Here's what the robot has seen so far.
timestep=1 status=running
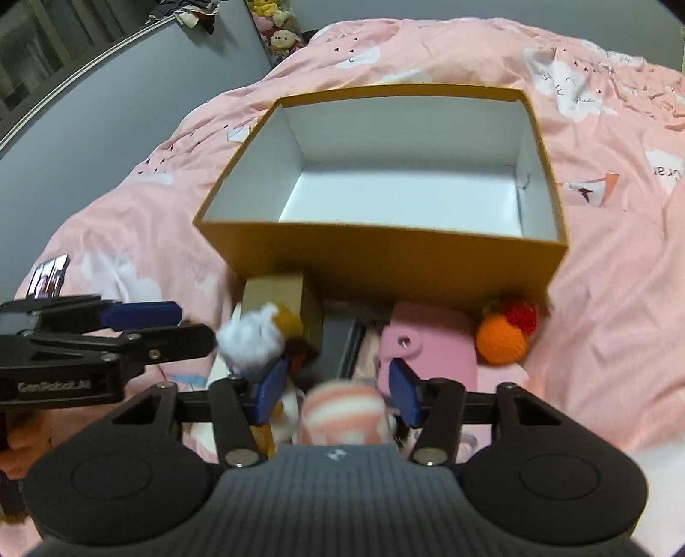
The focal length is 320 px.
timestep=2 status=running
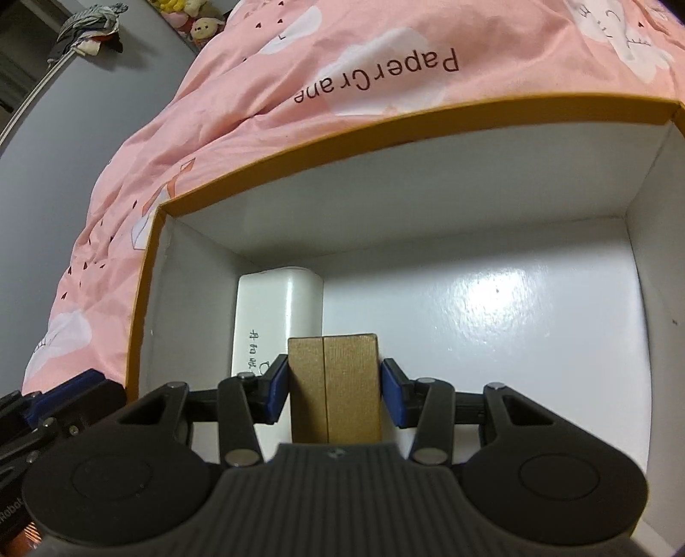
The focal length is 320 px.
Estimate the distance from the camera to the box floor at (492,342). 177 mm
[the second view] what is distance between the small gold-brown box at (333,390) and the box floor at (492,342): 107 mm
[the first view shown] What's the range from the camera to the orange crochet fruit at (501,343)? 212 mm
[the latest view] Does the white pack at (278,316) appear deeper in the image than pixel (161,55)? no
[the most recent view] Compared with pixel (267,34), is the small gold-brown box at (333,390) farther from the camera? no
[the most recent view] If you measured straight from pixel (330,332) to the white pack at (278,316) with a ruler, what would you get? 37 mm
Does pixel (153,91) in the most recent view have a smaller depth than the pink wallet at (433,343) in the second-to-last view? no
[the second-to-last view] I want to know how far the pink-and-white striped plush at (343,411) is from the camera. 160 mm
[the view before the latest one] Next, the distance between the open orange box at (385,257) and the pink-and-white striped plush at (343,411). 119 mm
